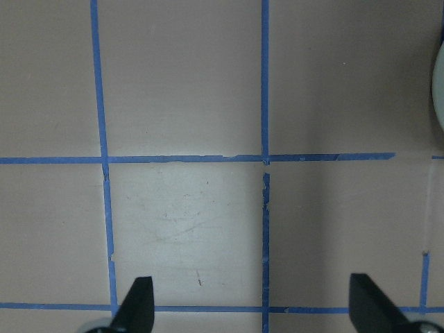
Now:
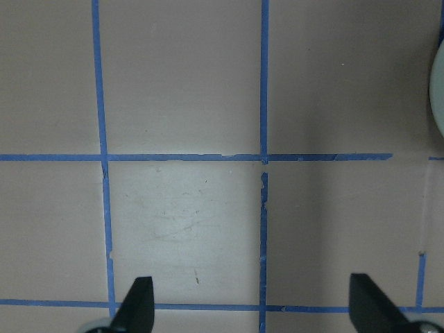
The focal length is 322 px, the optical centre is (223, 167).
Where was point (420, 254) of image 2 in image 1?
[424, 253]
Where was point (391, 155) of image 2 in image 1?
[394, 154]
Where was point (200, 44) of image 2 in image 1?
[200, 44]
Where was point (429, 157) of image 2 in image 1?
[433, 156]
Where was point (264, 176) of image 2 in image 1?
[266, 177]
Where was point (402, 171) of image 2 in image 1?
[405, 171]
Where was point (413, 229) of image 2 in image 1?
[416, 229]
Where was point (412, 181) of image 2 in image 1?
[415, 180]
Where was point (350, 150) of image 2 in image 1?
[352, 150]
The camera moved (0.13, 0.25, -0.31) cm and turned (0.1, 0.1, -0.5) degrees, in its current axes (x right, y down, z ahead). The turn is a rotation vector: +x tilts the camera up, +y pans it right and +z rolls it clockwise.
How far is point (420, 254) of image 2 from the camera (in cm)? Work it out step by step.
Same point in image 1: (424, 253)
Lens distortion: small
Without the rotation = (424, 253) rotated by (-0.1, -0.1, 0.5) degrees = (423, 255)
Shift in x = 423 - 420 = 3 px, too small to triangulate
Depth ~ 48.2 cm
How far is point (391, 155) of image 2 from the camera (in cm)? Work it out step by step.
Same point in image 1: (394, 154)
Lens distortion: small
Without the rotation = (394, 154) rotated by (-0.1, -0.1, 0.5) degrees = (393, 156)
Shift in x = 393 - 391 = 2 px, too small to triangulate
Depth ~ 46.3 cm
